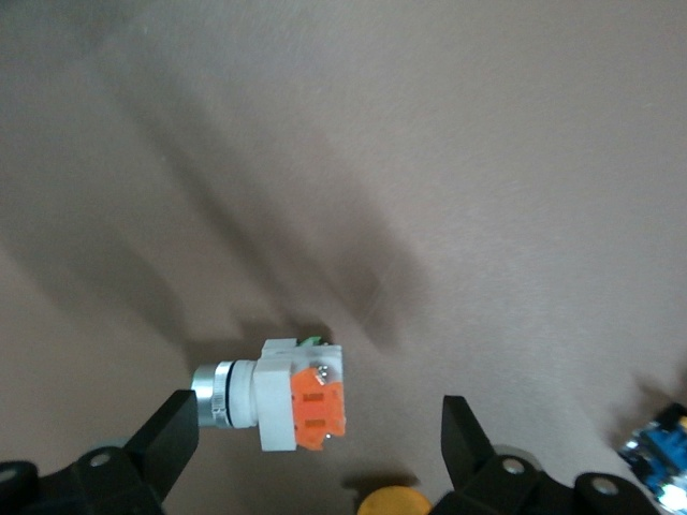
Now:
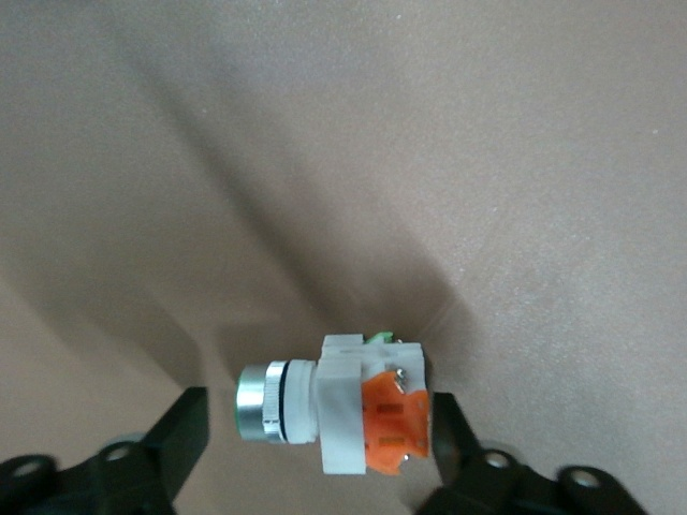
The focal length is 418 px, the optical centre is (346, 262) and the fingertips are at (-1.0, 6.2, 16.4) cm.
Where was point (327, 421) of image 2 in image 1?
[263, 409]
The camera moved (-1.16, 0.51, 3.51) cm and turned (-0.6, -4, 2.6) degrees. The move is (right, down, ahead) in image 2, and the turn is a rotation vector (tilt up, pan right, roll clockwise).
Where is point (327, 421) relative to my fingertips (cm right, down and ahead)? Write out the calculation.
In image 1: (263, 409)
Lens distortion: small
With the camera's turn undone = (263, 409) rotated by (0.6, 4, -2.6) degrees = (300, 405)
Shift in x = 300 - 327 = -27 px
Pixels from centre = 300 - 346 = -46 px
Depth = (focal length * move right - pixels from centre * move ahead) / shift = (418 * (-1.16) - (-46) * 3.51) / (-27) = (-484.88 - (-161.46)) / (-27) = -323.42 / (-27) = 12.0 cm
Right of the camera = (x - centre x) * depth / focal length = (327 - 346) * 12.0 / 418 = -0.5 cm
Down from the camera = (y - centre y) * depth / focal length = (421 - 262) * 12.0 / 418 = 4.6 cm
From the fingertips = (right, down, depth) - fingertips = (-0.5, 4.6, 12.0) - (-1.0, 6.2, 16.4) = (0.5, -1.6, -4.4) cm
Between the fingers? no
